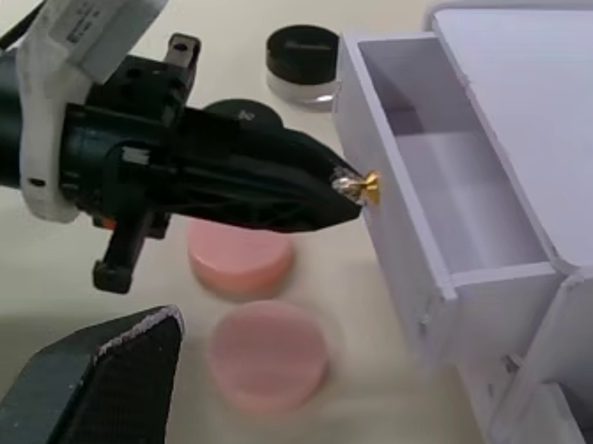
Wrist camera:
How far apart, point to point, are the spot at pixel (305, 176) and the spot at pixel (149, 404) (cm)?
Measured point to point, the spot at pixel (305, 176) and the spot at pixel (149, 404) are 17.2 centimeters apart.
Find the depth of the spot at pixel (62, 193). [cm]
From the lens, the spot at pixel (62, 193) is about 25.1 centimeters away.
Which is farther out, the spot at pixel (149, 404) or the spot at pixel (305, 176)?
Out of the spot at pixel (149, 404) and the spot at pixel (305, 176), the one further from the camera is the spot at pixel (305, 176).
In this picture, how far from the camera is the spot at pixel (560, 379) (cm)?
From the lens, the spot at pixel (560, 379) is about 23.9 centimeters away.
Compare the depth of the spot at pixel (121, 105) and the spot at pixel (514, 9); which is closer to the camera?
In the depth comparison of the spot at pixel (121, 105) and the spot at pixel (514, 9), the closer one is the spot at pixel (121, 105).
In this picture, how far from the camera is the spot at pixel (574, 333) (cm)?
From the lens, the spot at pixel (574, 333) is about 21.9 centimeters away.
